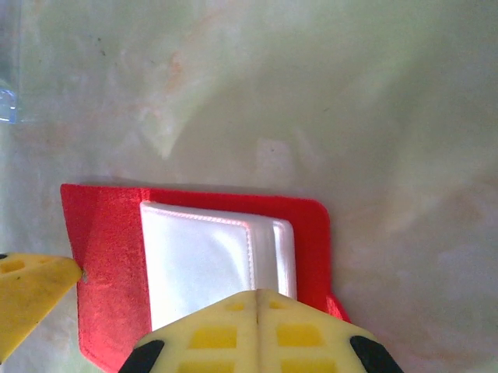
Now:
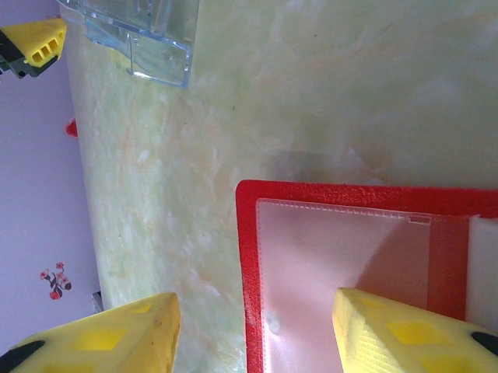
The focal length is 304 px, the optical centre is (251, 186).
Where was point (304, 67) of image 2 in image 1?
[81, 119]
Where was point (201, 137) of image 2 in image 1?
[29, 163]
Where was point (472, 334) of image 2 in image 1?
on the gripper
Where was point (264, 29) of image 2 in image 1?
[59, 91]
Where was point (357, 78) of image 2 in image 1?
[103, 129]
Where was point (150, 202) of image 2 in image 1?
out of view
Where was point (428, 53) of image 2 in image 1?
[126, 119]
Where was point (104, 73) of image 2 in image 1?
out of view
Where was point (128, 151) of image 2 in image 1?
out of view
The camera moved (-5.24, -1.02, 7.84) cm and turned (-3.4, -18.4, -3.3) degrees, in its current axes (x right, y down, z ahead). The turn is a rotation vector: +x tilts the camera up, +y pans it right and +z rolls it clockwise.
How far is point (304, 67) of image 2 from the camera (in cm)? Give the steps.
Match in image 1: (81, 119)
Lens distortion: small
With the camera's turn undone = (81, 119) rotated by (3.4, 18.4, 3.3) degrees = (195, 102)
Shift in x = 195 − 304 = -109 px
Pixels from centre = 195 − 251 = -56 px
Depth = (focal length × move right − pixels from centre × move ahead) / shift = (304 × (-5.24) − (-56) × 7.84) / (-109) = (-1592.96 − (-439.04)) / (-109) = -1153.92 / (-109) = 10.6 cm
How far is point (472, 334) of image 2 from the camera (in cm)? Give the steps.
Match in image 1: it moves with the camera, so can't triangulate
Estimated depth ≈ 6.3 cm
